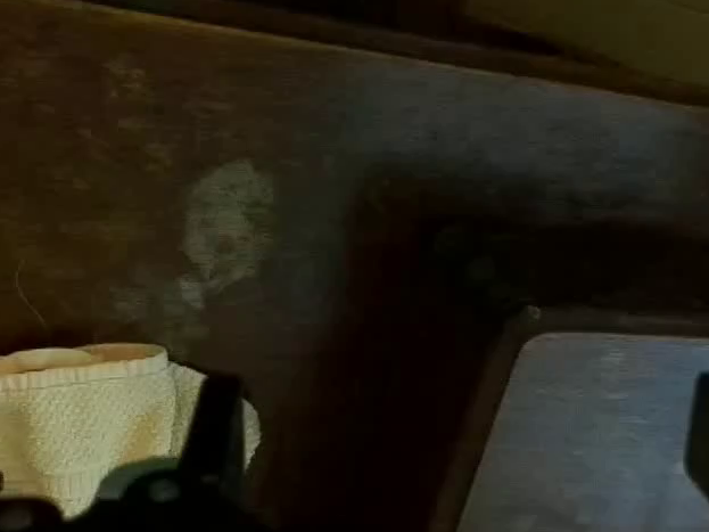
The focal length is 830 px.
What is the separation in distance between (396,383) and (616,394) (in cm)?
13.7

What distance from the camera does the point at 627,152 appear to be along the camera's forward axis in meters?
0.53

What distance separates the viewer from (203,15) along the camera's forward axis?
423 millimetres

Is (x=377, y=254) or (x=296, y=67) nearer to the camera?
(x=296, y=67)

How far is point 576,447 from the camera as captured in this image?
0.46 meters

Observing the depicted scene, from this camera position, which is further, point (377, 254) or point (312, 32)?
point (377, 254)

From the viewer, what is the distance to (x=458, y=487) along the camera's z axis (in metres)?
0.46

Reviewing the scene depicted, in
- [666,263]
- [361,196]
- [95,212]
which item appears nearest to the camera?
[95,212]

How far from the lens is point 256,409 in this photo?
0.53 m

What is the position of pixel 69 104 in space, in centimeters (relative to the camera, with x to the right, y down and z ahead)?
(-14.2, -8.0, 41.3)

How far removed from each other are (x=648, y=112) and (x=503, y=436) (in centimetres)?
22.3

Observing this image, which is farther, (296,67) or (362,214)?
(362,214)

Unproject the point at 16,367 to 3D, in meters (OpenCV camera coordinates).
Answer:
(-0.185, 0.055, 0.446)

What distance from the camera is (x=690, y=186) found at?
0.56m

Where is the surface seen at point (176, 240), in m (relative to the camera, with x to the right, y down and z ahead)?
(-0.099, -0.014, 0.463)

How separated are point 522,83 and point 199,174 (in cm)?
19.2

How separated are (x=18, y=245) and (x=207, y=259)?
0.10 m

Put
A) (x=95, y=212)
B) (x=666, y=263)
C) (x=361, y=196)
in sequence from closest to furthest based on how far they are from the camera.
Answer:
(x=95, y=212), (x=361, y=196), (x=666, y=263)

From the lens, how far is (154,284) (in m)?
0.47

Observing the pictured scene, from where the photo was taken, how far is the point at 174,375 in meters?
0.49

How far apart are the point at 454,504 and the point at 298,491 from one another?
14.8 centimetres

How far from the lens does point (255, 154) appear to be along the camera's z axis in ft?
1.49

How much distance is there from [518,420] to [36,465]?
0.870ft
